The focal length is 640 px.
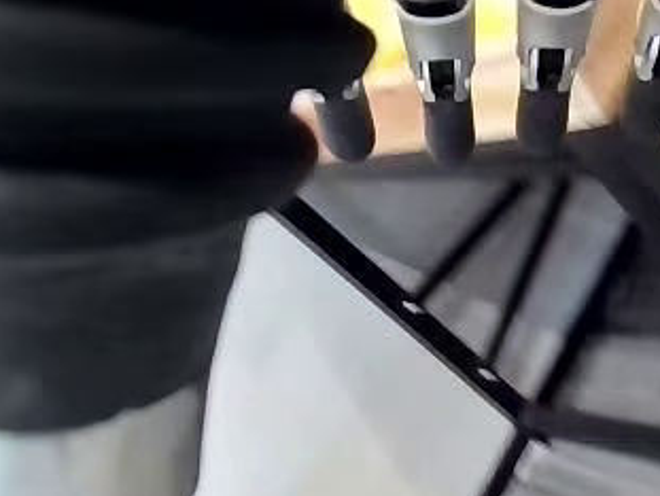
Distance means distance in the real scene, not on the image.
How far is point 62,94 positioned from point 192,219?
0.052 ft

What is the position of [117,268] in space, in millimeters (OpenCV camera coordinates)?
(-20, 2, 67)

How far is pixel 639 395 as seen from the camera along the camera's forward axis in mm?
958

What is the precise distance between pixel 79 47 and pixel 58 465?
63mm

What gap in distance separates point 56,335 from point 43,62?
32mm

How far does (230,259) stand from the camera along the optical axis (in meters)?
0.074

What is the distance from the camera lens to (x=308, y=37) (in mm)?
62

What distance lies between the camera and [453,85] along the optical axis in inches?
6.41

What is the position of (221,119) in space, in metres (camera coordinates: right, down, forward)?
(-0.010, -0.012, 0.064)

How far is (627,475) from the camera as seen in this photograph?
0.899m

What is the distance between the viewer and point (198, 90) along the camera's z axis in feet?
0.195

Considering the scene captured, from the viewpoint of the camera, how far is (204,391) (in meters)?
0.100

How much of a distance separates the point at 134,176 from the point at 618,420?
1054 mm

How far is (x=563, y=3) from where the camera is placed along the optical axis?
129 mm

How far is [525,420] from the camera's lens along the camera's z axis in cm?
105.7

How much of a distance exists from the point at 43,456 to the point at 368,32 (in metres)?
0.069

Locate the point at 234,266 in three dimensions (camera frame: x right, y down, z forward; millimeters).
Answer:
(-11, 2, 77)
